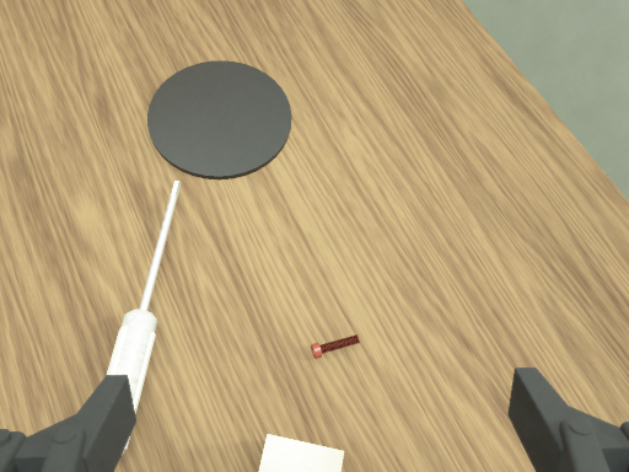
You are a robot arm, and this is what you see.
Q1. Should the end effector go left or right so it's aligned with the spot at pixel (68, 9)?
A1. It's left for the spot at pixel (68, 9).

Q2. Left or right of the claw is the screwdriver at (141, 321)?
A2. My answer: left.

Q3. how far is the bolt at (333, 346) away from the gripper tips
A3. Roughly 12.9 cm.

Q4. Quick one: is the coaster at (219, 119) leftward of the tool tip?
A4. Yes

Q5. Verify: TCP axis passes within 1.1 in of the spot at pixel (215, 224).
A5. No

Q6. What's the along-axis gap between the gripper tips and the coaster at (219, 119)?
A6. Estimated 21.6 cm.

